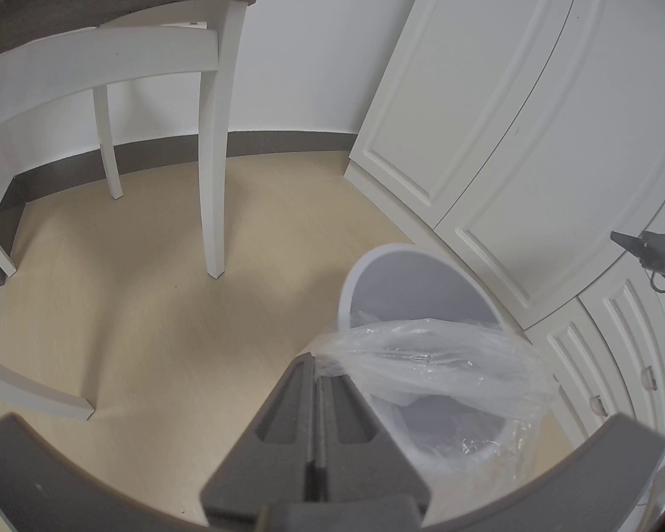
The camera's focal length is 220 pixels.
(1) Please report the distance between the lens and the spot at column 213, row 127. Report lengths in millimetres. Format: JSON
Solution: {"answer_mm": 188}
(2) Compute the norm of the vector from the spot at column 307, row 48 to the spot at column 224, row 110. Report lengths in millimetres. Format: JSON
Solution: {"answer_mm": 604}
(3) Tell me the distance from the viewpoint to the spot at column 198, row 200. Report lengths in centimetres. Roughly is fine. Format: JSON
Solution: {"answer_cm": 50}
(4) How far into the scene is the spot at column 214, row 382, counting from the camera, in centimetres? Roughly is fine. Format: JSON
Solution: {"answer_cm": 29}
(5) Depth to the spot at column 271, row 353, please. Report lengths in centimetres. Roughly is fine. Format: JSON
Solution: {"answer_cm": 36}
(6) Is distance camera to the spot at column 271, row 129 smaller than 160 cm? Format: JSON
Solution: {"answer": true}
